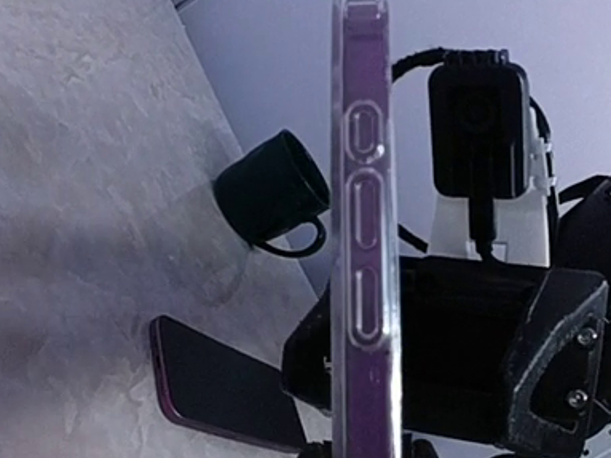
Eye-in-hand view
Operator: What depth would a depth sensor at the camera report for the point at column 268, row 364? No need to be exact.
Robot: Around 42 centimeters.
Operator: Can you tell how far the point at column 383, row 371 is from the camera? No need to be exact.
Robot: Around 8 centimeters.
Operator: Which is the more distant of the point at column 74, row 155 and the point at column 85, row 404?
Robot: The point at column 74, row 155.
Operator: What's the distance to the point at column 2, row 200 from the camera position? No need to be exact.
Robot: Around 26 centimeters.
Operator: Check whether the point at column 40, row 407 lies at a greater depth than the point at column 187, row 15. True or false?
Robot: False.
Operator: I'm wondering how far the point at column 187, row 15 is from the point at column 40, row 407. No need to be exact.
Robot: Around 72 centimeters.
